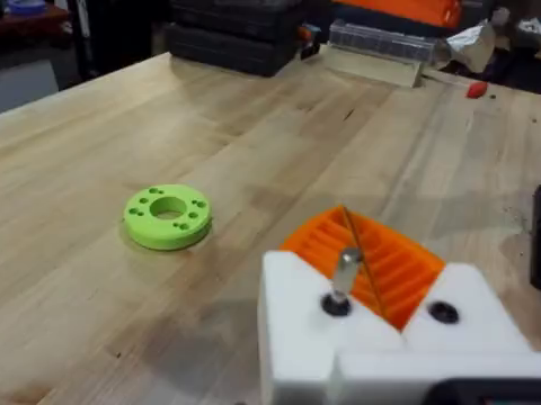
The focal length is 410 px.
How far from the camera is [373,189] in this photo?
1.711 feet

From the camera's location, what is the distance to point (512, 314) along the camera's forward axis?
38.2 centimetres

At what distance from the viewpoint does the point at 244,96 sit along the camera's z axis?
0.717 m

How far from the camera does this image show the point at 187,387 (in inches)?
11.46

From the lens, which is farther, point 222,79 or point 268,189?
point 222,79

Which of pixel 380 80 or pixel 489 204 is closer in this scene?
pixel 489 204

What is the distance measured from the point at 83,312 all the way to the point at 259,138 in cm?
35.3

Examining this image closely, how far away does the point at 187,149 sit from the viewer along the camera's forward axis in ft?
1.824

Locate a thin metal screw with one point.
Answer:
(343, 276)

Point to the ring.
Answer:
(167, 216)

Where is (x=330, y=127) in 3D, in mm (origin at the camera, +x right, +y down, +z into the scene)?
(93, -117, 647)

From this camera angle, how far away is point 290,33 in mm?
823

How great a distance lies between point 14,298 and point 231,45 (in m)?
0.601

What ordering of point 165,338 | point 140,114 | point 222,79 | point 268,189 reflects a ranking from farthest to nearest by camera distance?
1. point 222,79
2. point 140,114
3. point 268,189
4. point 165,338

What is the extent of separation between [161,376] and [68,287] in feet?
0.404

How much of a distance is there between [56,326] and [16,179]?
231 mm

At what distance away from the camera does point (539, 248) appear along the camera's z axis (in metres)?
0.441

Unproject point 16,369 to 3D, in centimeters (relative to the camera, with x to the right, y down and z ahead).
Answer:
(-18.5, 12.2, 28.6)

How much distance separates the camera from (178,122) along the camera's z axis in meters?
0.617
